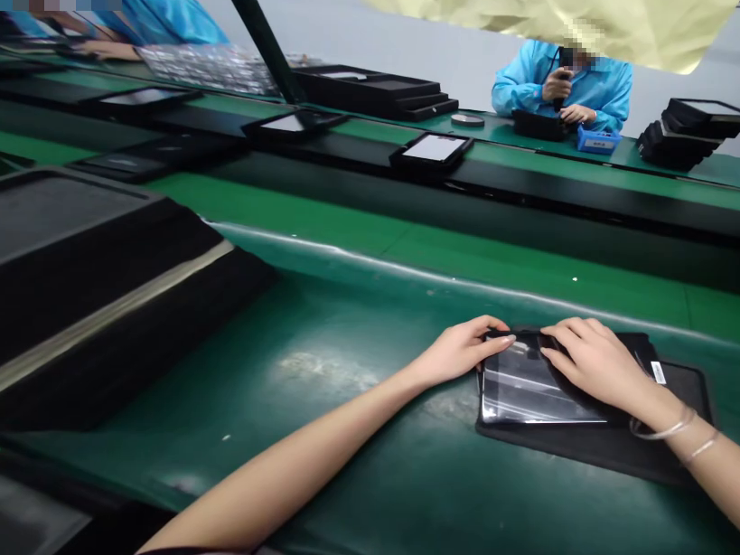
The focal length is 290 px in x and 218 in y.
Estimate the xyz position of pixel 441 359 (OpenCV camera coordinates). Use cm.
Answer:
(6.7, 11.1, 29.9)

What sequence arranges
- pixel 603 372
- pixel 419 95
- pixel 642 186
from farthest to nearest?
pixel 419 95
pixel 642 186
pixel 603 372

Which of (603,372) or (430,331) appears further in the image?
(430,331)

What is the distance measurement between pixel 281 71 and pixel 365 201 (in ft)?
2.41

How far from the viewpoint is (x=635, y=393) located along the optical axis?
0.19m

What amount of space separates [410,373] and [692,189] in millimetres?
888

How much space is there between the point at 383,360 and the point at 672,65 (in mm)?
424

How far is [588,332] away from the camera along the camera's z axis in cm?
24.3

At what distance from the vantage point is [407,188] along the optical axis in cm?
64.7

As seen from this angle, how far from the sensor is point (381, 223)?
1.901 ft

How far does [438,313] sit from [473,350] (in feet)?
0.37

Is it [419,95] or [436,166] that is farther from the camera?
[419,95]

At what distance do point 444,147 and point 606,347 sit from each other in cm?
76.2

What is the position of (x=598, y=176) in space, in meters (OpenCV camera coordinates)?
(0.561, -0.359, 0.584)

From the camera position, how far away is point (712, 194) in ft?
1.44

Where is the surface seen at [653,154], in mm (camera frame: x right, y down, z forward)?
(746, -471, 550)

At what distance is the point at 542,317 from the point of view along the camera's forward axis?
0.33 metres

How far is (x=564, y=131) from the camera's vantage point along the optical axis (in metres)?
0.72

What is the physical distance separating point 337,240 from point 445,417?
1.324 feet

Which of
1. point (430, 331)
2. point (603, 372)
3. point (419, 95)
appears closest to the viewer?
point (603, 372)

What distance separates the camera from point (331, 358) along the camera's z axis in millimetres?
410

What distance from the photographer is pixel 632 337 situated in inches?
10.34

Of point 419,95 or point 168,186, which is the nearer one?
point 168,186
